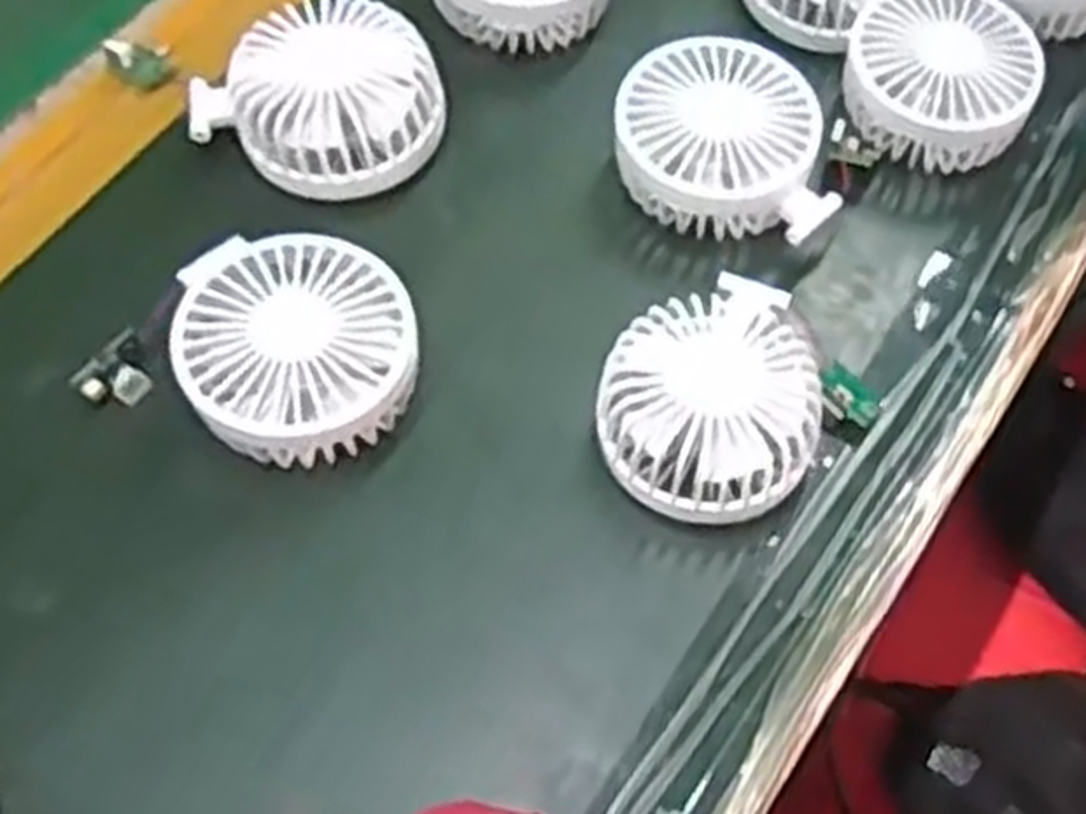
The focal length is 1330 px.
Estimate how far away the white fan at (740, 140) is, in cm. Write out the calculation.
Edge pixels: (613, 137), (824, 137)
True span ≈ 9.4 cm
Span in the image = 824 - 613 = 211 px
Depth = focal length * true span / span in the image = 1330 * 9.4 / 211 = 59.3 cm
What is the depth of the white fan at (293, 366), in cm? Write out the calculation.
Edge pixels: (167, 350), (420, 350)
True span ≈ 10.0 cm
Span in the image = 420 - 167 = 253 px
Depth = focal length * true span / span in the image = 1330 * 10.0 / 253 = 52.6 cm
